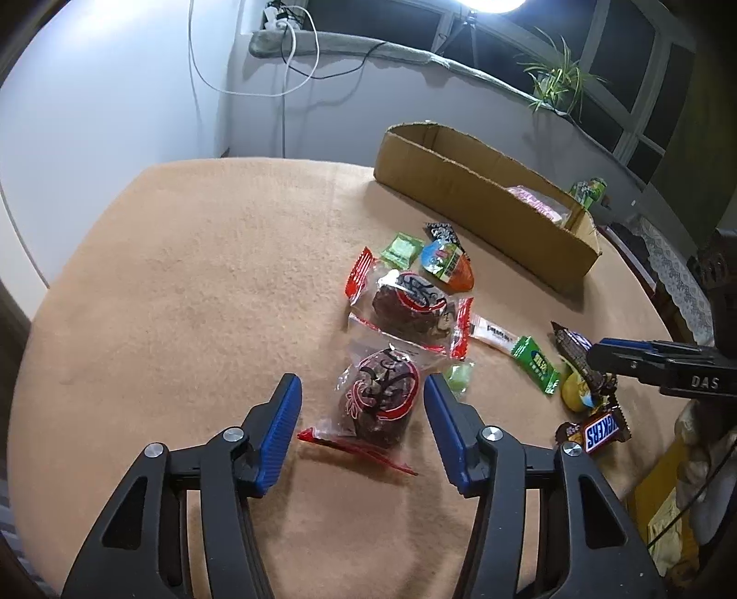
which is deeper point (432, 529) or point (198, 278)
[A] point (432, 529) [B] point (198, 278)
B
How far is point (457, 446) from me, looking through this camera?
[A] 3.7 cm [B] 2.0 cm [C] 7.1 cm
C
How far does point (198, 278) sit from point (398, 175)?
[A] 7.6 cm [B] 37.4 cm [C] 22.0 cm [D] 12.9 cm
C
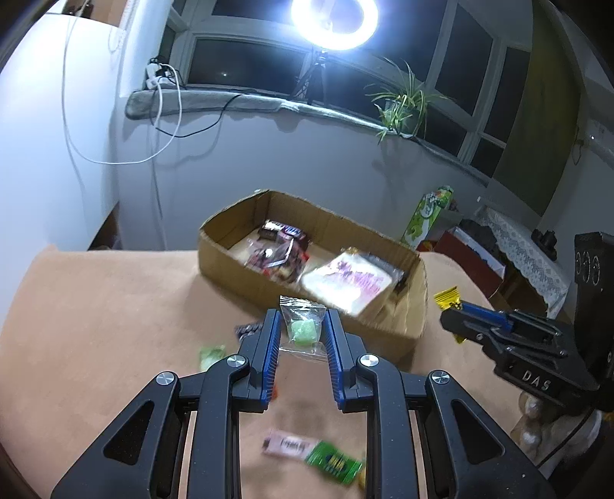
which is deeper point (425, 258) or point (256, 437)
[A] point (425, 258) [B] point (256, 437)
A
How far is point (298, 321) from me, looking through this camera?
[A] 16.3 cm [B] 10.6 cm
B
How far does point (142, 256) sit from point (298, 321)?
[A] 56.5 cm [B] 26.2 cm
B
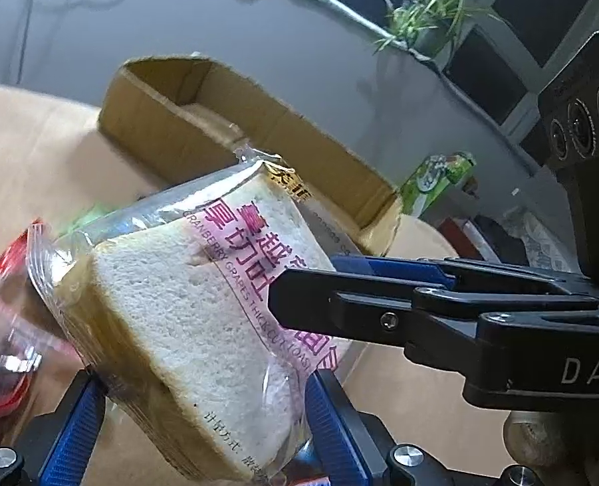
which is deeper point (429, 449) or point (552, 315)
[A] point (552, 315) [B] point (429, 449)
B
How far is point (503, 178) from me, looking through this camera?
[A] 34.0 cm [B] 51.7 cm [C] 119.0 cm [D] 78.4 cm
C
How far does point (133, 111) sit from point (503, 178)?
[A] 120.4 cm [B] 191.6 cm
A
